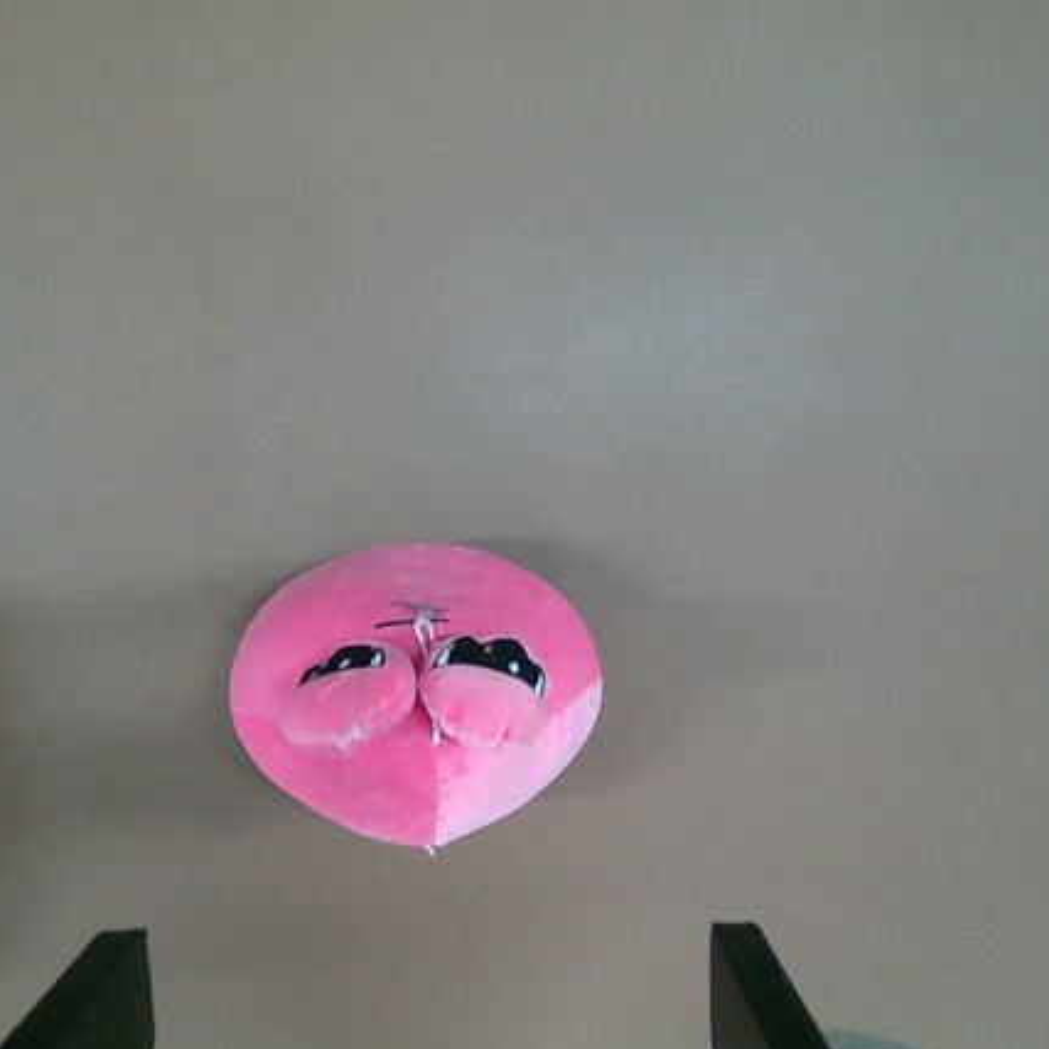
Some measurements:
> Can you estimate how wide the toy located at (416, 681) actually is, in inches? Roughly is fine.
The toy located at (416, 681) is approximately 7 inches in width.
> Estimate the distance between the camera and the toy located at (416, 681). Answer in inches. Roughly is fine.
The toy located at (416, 681) sits 16 inches from the camera.
